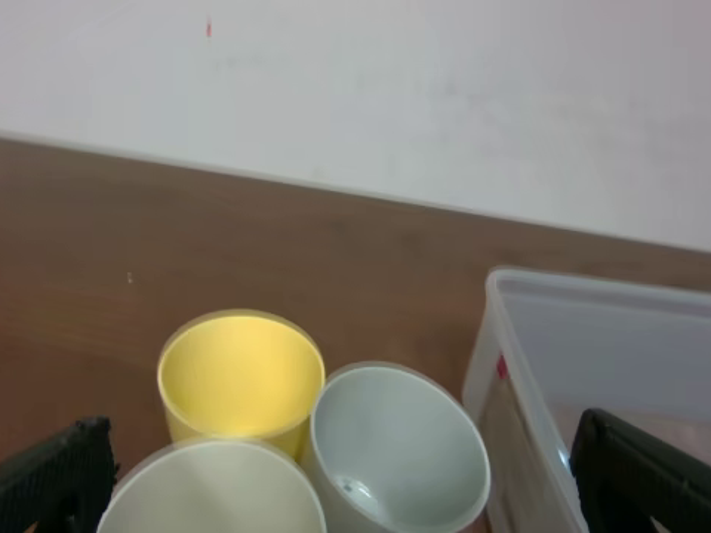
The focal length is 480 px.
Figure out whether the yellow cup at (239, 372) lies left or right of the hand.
From what I can see, left.

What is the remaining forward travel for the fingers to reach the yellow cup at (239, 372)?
Something like 13.9 centimetres.

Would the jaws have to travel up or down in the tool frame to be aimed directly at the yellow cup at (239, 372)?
It's down in the gripper's frame.

